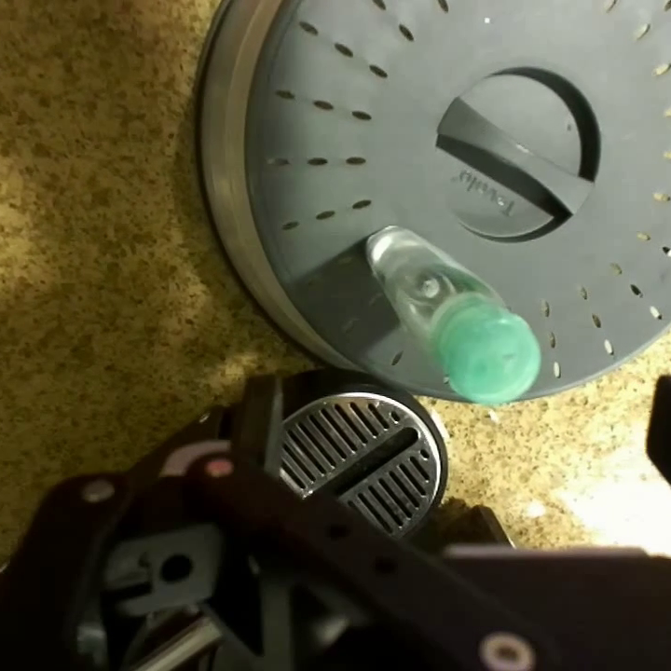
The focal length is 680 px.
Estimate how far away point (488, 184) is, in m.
0.270
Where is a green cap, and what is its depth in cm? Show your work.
Location: (485, 341)
Edges: (437, 325), (533, 381)
Span in pixels = √((533 - 437)² + (381 - 325)²) = 111 px
True span ≈ 2.8 cm
Depth = focal length · true span / span in pixels = 680 · 2.8 / 111 = 17.2 cm
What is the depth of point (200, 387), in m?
0.367
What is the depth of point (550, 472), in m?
0.406
